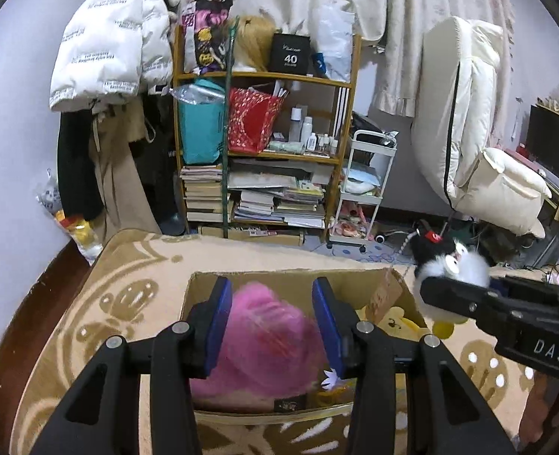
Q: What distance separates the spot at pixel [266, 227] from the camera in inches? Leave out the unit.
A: 43.9
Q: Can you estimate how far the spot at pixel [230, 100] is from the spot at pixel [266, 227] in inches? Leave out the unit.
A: 23.7
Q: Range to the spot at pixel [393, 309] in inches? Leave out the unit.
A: 8.4
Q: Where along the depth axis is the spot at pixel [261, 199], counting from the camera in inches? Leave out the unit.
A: 40.4
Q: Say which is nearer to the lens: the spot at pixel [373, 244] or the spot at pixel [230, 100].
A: spot at pixel [230, 100]
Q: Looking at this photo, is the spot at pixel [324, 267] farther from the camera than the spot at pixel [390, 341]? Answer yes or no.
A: yes
